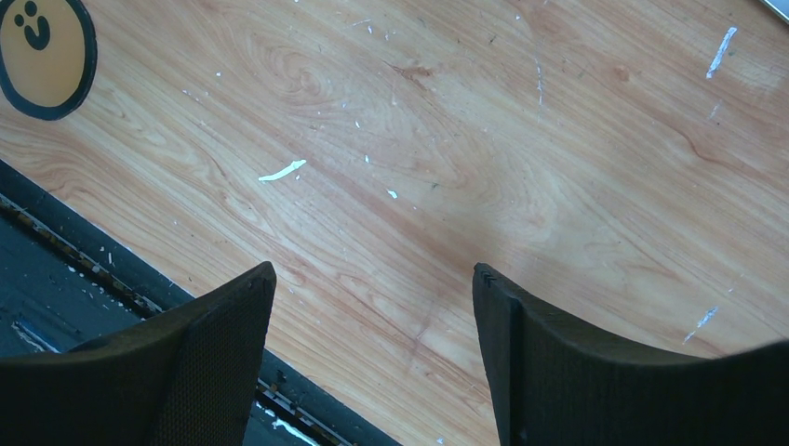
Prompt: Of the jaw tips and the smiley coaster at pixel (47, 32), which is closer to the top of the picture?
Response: The smiley coaster at pixel (47, 32)

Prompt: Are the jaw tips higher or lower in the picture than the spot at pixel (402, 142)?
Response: Lower

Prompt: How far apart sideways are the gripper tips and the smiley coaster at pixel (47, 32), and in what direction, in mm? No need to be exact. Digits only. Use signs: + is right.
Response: -223

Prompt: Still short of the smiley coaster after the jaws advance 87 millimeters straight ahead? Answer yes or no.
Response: Yes

